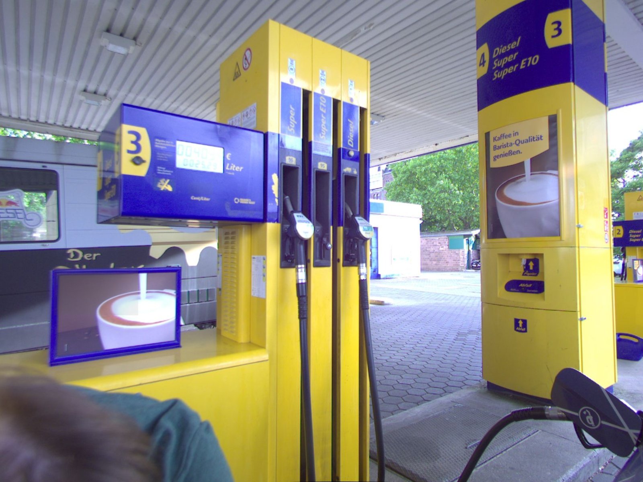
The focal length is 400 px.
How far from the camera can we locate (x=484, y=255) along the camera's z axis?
3.73 m

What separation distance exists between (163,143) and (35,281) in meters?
3.93

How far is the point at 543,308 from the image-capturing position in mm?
10658

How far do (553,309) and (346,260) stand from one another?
5.78 m

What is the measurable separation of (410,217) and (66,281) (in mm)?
22184

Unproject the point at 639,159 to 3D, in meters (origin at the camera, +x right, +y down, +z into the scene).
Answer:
(19.75, -4.88, 23.68)

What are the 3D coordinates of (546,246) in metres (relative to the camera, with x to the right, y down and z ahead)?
(1.89, 0.04, 3.25)

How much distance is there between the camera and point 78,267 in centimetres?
148

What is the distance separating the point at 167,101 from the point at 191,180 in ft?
0.77

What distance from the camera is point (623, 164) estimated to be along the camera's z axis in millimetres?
21705

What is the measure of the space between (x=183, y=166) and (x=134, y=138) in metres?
0.24

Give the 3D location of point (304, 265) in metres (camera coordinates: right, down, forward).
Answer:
(-0.81, 1.17, 20.15)

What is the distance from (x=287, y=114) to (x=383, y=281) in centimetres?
1995

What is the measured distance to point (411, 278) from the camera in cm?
2322

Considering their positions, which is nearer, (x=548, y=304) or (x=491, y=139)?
(x=491, y=139)

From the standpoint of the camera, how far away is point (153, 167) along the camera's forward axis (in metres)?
1.40

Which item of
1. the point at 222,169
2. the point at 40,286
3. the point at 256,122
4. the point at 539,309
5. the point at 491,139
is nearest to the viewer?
the point at 256,122

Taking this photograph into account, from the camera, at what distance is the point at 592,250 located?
3289 millimetres

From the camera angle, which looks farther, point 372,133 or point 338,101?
point 372,133

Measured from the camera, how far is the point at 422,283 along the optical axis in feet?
66.4

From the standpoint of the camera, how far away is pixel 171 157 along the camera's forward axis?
3.92ft

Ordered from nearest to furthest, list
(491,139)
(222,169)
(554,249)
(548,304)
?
(222,169) → (554,249) → (491,139) → (548,304)

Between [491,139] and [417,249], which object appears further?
[417,249]
